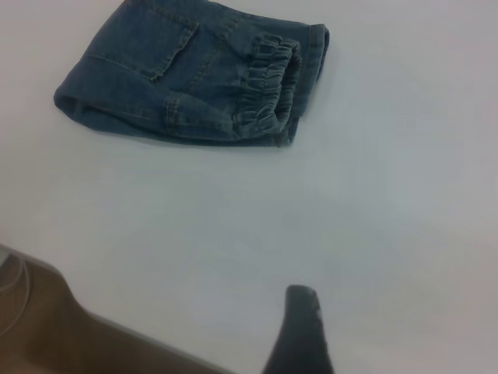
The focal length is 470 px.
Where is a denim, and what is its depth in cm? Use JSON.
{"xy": [203, 72], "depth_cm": 49.6}
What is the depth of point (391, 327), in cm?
40.6
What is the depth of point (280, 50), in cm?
48.7
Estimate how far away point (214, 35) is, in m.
0.520
